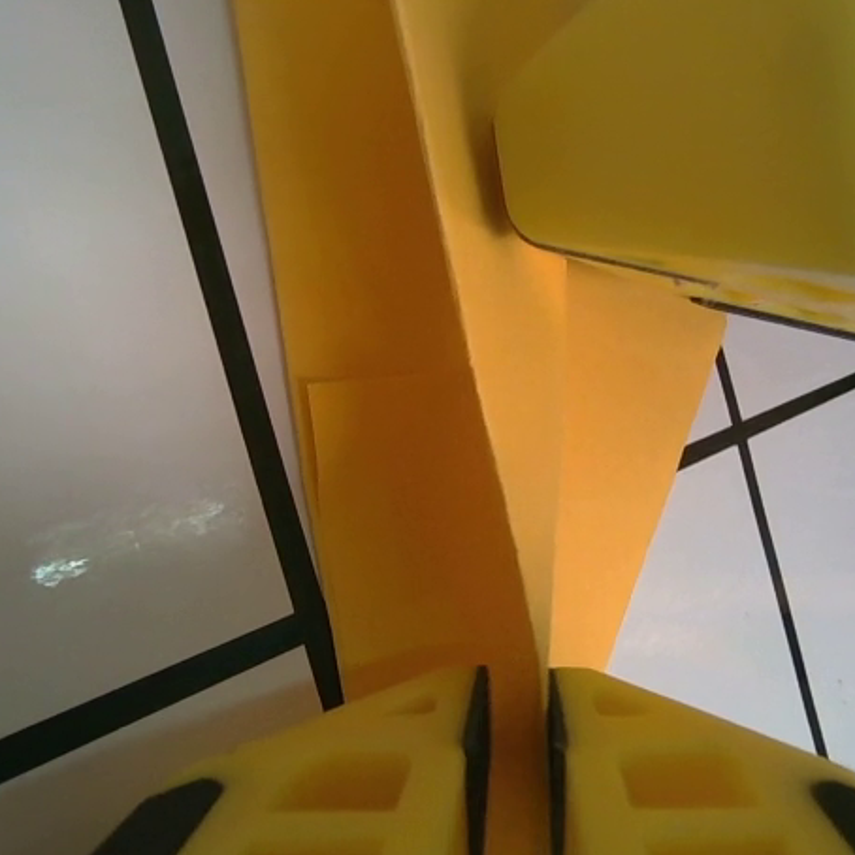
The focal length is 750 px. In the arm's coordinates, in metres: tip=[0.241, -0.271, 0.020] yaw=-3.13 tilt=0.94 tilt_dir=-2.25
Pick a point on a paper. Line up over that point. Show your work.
Paper: at (454, 407)
Going straight down, the gripper lands at: (518, 701)
Gap right in the image ~ -0.011 m
Gap up in the image ~ 0.036 m
Image right, in the arm's axes = (cos(yaw), sin(yaw)) = (cos(-3.13), sin(-3.13)) = (-1.000, -0.012)
Image up, in the arm's axes = (-sin(yaw), cos(yaw)) = (0.012, -1.000)
Move = gap right * image right + gap up * image up = -0.011 * (-1.000, -0.012) + 0.036 * (0.012, -1.000) = (0.011, -0.036) m
New position = tip + move = (0.241, -0.271) + (0.011, -0.036) = (0.252, -0.307) m
Length of the move = sqrt(0.011**2 + (-0.036)**2) = 0.038 m
Lined up already (within 0.02 m)? 0.038 >= 0.02, so no
